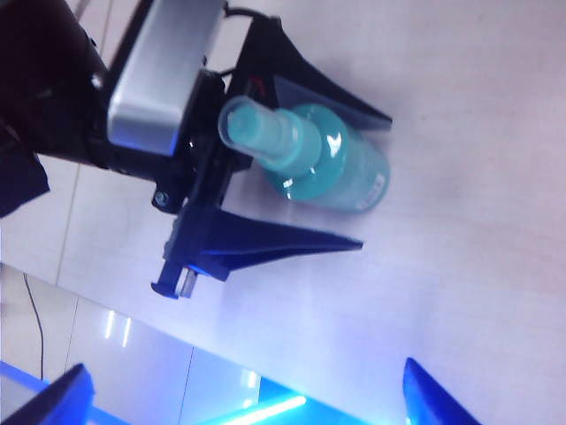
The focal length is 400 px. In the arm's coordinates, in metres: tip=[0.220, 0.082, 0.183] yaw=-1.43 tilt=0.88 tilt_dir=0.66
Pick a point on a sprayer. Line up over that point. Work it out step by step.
Sprayer: at (340, 173)
Where the gripper would land: (416, 324)
Error right in the picture ≈ -0.012 m
Error up in the picture ≈ 0.070 m
Picture right, in the arm's axes = (cos(yaw), sin(yaw)) = (cos(-1.43), sin(-1.43)) = (0.140, -0.990)
Picture up, in the arm's axes = (-sin(yaw), cos(yaw)) = (0.990, 0.140)
Move = error right · picture right + error up · picture up = -0.012 · (0.140, -0.990) + 0.070 · (0.990, 0.140) = (0.068, 0.022) m
New position = tip + move = (0.220, 0.082) + (0.068, 0.022) = (0.288, 0.104) m
Distance to move = √(0.068² + 0.022²) = 0.071 m
Lined up before the move (within 0.02 m)? 0.071 ≥ 0.02, so no
